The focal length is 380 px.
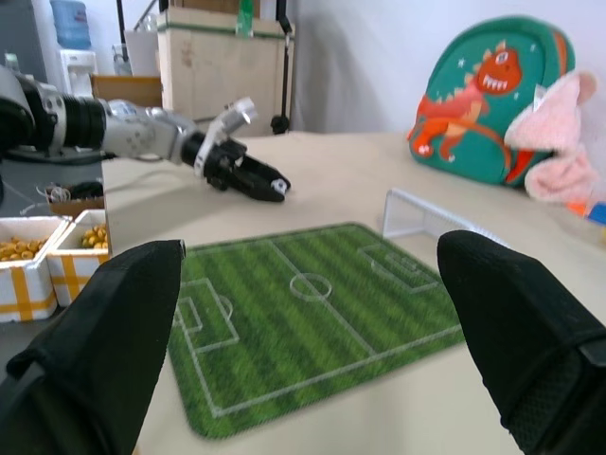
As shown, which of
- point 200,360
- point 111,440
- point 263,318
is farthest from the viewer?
point 263,318

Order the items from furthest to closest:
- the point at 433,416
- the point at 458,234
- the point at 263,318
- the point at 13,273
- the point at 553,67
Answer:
the point at 13,273 > the point at 553,67 > the point at 263,318 > the point at 433,416 > the point at 458,234

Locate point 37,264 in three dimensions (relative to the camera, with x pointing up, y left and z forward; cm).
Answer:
(-13.3, 85.9, 122.0)

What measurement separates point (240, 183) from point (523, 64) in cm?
50.9

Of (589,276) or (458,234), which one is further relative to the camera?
(589,276)

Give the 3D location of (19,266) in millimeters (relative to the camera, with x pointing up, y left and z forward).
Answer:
(-137, 904, 1199)

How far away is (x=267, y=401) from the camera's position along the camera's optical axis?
8.01 inches

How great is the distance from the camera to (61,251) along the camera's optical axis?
4.247ft

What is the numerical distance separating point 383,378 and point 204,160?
13.86 inches

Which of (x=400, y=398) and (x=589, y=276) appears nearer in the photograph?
(x=400, y=398)

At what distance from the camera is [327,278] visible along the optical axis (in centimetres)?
32.5

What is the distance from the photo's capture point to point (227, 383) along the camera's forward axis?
0.213 metres

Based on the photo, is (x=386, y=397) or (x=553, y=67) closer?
(x=386, y=397)

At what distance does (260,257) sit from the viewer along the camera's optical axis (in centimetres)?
35.0

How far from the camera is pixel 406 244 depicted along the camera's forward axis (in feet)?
1.306

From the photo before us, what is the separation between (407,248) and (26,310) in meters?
1.398

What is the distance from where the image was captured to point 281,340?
0.815 feet

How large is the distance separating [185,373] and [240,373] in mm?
33

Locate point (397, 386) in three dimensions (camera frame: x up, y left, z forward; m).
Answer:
(-0.096, -0.059, 0.220)

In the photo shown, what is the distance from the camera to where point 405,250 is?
383 millimetres

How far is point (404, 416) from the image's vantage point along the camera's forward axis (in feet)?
0.655

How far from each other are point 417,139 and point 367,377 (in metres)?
0.592

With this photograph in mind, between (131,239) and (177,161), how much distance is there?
171mm
